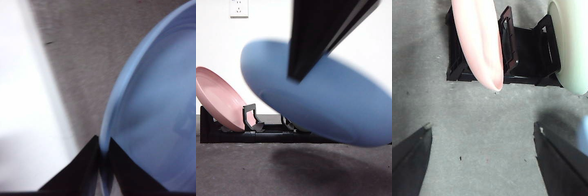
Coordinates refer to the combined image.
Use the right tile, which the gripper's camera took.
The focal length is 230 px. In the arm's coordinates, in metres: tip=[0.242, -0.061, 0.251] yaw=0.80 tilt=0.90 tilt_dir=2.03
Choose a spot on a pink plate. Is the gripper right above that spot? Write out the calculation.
Pink plate: at (475, 18)
Going straight down, the gripper lands at: (420, 169)
Offset right in the picture ≈ 0.017 m
Offset up in the picture ≈ 0.133 m
Picture right, in the arm's axes = (cos(yaw), sin(yaw)) = (cos(0.80), sin(0.80)) = (0.697, 0.717)
Picture up, in the arm's axes = (-sin(yaw), cos(yaw)) = (-0.717, 0.697)
Move = offset right × picture right + offset up × picture up = 0.017 × (0.697, 0.717) + 0.133 × (-0.717, 0.697) = (-0.084, 0.105) m
New position = tip + move = (0.242, -0.061) + (-0.084, 0.105) = (0.158, 0.044) m
Distance to move = √((-0.084)² + 0.105²) = 0.134 m
Lined up (within 0.02 m)? 0.134 ≥ 0.02, so no
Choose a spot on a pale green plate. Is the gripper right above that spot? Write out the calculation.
Pale green plate: at (573, 29)
Going straight down, the gripper lands at: (420, 169)
Offset right in the picture ≈ 0.154 m
Offset up in the picture ≈ 0.160 m
Picture right, in the arm's axes = (cos(yaw), sin(yaw)) = (cos(0.80), sin(0.80)) = (0.697, 0.717)
Picture up, in the arm's axes = (-sin(yaw), cos(yaw)) = (-0.717, 0.697)
Move = offset right × picture right + offset up × picture up = 0.154 × (0.697, 0.717) + 0.160 × (-0.717, 0.697) = (-0.007, 0.222) m
New position = tip + move = (0.242, -0.061) + (-0.007, 0.222) = (0.235, 0.161) m
Distance to move = √((-0.007)² + 0.222²) = 0.222 m
Lined up (within 0.02 m)? 0.222 ≥ 0.02, so no
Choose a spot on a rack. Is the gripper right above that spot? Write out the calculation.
Rack: at (531, 59)
Going straight down, the gripper lands at: (420, 169)
Offset right in the picture ≈ 0.182 m
Offset up in the picture ≈ 0.197 m
Picture right, in the arm's axes = (cos(yaw), sin(yaw)) = (cos(0.80), sin(0.80)) = (0.697, 0.717)
Picture up, in the arm's axes = (-sin(yaw), cos(yaw)) = (-0.717, 0.697)
Move = offset right × picture right + offset up × picture up = 0.182 × (0.697, 0.717) + 0.197 × (-0.717, 0.697) = (-0.014, 0.268) m
New position = tip + move = (0.242, -0.061) + (-0.014, 0.268) = (0.228, 0.207) m
Distance to move = √((-0.014)² + 0.268²) = 0.268 m
Lined up (within 0.02 m)? 0.268 ≥ 0.02, so no
